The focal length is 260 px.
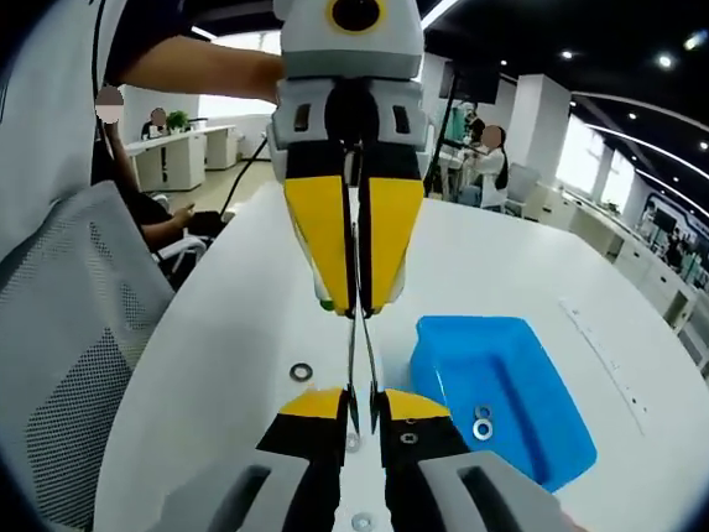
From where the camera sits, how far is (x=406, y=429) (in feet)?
0.238

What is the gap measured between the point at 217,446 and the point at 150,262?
212 millimetres

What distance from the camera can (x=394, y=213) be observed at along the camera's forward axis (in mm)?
87

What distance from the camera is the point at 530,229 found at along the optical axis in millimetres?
682

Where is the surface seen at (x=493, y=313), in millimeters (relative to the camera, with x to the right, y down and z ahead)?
(184, 63, 309)

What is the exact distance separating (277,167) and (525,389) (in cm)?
26.5

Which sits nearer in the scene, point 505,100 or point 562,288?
point 562,288

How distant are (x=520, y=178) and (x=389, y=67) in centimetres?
250.5

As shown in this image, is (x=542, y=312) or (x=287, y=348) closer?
(x=287, y=348)

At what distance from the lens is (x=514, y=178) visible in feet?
6.504

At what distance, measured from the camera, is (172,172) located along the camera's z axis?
8.509 feet

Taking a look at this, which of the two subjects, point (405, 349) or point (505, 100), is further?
point (505, 100)

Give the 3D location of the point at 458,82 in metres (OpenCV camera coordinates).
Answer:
(0.706, -1.297, 1.392)

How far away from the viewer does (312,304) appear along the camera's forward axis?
285mm

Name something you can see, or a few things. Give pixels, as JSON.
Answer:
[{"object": "tweezers", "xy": [352, 353]}]

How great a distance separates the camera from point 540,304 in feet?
1.113

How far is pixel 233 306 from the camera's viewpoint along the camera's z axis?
26.2 centimetres

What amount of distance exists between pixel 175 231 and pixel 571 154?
18.044 ft
